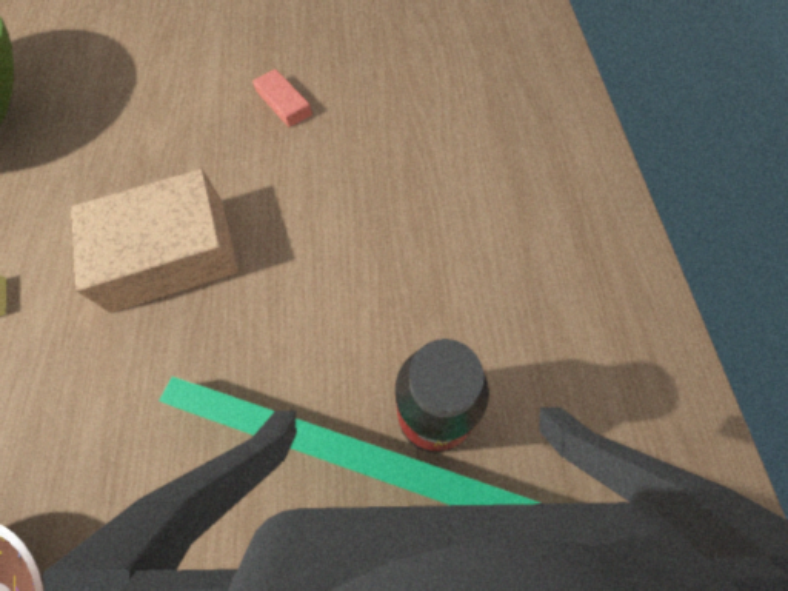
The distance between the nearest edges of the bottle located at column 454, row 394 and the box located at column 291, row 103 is 9 inches.
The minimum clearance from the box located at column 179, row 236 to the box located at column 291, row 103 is 3 inches.
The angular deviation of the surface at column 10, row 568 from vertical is 45 degrees.
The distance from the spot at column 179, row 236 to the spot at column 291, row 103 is 6 inches.
